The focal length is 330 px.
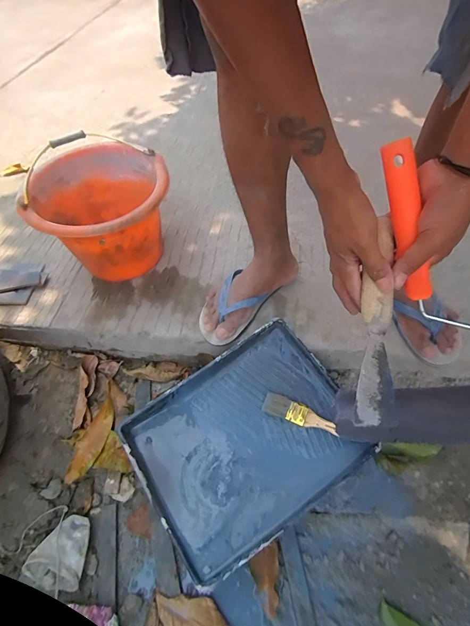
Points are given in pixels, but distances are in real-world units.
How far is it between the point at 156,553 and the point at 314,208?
0.803 meters

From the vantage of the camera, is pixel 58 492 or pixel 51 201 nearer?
pixel 58 492

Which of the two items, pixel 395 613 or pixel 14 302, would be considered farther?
pixel 14 302

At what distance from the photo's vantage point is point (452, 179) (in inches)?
12.29

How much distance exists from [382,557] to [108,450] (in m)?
0.502

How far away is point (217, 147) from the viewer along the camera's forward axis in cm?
107.2

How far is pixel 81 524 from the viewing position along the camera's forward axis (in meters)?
0.561

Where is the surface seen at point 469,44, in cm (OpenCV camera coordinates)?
(24.4, -27.9, 34.6)

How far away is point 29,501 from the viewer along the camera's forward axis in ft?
1.923

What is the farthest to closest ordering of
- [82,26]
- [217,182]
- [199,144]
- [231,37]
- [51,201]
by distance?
[82,26] > [199,144] > [217,182] > [51,201] > [231,37]

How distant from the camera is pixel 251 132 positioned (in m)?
0.454

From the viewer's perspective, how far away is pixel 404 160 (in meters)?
0.327

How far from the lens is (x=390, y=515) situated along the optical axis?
0.563 m

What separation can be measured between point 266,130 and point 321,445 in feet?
1.643

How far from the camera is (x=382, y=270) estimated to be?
33.8cm

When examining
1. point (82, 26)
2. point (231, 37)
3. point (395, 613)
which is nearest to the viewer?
point (231, 37)

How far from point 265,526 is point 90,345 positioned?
49.1 cm

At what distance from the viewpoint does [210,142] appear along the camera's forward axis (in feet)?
3.602

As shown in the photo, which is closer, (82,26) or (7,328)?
(7,328)

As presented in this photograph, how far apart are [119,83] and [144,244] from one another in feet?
3.856

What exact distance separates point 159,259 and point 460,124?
605 millimetres

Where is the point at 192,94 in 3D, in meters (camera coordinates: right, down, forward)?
(-0.164, -0.850, 1.295)

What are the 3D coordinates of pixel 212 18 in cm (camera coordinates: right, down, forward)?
(-1.8, -23.5, 26.6)
